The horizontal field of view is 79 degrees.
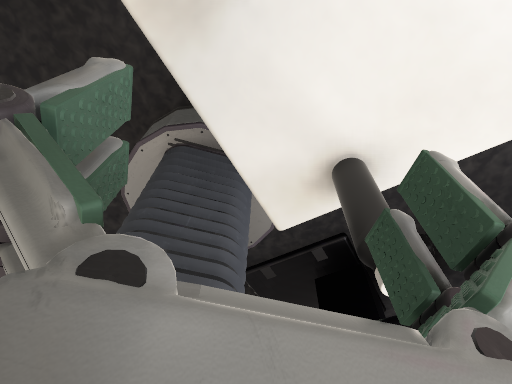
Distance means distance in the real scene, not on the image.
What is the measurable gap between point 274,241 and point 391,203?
23.22 inches

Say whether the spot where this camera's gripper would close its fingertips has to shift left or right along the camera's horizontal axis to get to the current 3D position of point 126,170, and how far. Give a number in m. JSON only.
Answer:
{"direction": "left", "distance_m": 0.059}

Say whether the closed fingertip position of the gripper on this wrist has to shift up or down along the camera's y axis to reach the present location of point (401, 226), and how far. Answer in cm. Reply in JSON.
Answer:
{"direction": "down", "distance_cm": 2.5}

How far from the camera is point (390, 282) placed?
12.1cm

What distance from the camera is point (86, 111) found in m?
0.084

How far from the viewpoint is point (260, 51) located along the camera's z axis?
29.9 centimetres

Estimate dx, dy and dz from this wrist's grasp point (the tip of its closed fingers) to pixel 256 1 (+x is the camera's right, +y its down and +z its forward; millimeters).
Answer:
(-4, -160, 148)

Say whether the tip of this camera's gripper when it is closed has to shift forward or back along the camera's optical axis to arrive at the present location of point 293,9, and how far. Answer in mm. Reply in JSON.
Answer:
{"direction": "forward", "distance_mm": 150}

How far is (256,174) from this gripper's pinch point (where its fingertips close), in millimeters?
248

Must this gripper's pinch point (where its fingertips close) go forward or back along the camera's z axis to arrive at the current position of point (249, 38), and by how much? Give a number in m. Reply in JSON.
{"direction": "forward", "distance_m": 0.164}

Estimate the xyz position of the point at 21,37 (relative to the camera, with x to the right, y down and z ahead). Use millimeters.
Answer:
(-823, -542, 1082)

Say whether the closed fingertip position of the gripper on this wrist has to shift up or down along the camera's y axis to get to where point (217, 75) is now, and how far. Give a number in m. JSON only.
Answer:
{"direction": "up", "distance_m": 0.107}

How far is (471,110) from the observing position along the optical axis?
0.325 metres

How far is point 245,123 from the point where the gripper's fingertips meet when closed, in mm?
222

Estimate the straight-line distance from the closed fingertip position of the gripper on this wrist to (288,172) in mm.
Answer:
248

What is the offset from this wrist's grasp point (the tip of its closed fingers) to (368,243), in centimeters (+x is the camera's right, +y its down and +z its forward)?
(4.8, 3.5, 1.6)

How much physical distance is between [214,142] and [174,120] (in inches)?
6.23

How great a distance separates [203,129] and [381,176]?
0.708 meters

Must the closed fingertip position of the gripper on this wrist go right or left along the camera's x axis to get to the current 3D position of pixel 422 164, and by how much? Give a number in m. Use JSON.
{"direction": "right", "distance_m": 0.060}

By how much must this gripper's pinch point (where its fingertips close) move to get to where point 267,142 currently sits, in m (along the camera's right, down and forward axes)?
(0.008, -0.046, 0.224)
